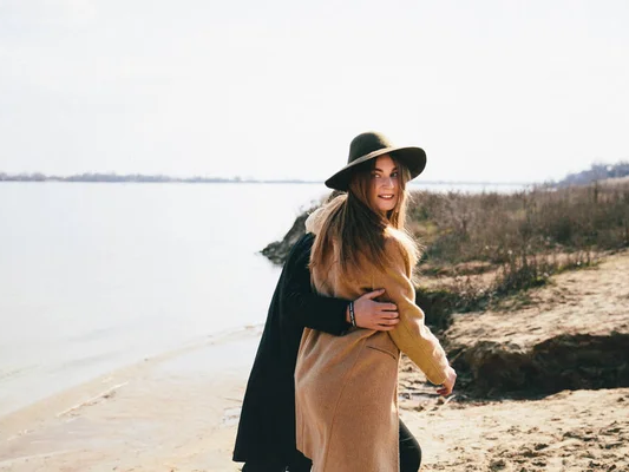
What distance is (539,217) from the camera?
1354 cm

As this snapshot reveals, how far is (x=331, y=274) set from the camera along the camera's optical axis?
8.55 ft

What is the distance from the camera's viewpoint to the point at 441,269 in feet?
39.3

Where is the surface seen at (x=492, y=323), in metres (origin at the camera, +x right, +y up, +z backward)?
(2.36, -1.17, -8.49)

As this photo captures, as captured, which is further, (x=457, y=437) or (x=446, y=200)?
(x=446, y=200)

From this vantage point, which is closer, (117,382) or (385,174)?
(385,174)

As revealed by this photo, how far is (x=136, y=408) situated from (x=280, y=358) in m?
6.48

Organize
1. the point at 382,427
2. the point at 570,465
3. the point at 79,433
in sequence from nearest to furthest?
the point at 382,427 → the point at 570,465 → the point at 79,433

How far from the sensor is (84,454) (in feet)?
22.9

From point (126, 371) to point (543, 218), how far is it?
8.77m

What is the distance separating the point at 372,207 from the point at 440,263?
33.6 ft

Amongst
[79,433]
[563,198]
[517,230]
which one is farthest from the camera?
[563,198]

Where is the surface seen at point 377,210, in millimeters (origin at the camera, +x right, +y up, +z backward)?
(257, 104, -2620)

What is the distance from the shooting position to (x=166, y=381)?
33.0 ft

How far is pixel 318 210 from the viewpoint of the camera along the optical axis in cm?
276

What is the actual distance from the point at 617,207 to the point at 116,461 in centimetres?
1084

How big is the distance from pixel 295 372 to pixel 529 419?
346cm

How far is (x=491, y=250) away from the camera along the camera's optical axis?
1211 centimetres

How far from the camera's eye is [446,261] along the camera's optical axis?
12.7 meters

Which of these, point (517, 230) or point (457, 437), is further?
point (517, 230)

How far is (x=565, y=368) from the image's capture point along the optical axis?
6838mm

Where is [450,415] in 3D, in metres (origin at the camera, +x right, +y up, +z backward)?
(1.35, -1.79, -6.37)

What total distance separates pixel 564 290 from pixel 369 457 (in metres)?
7.36
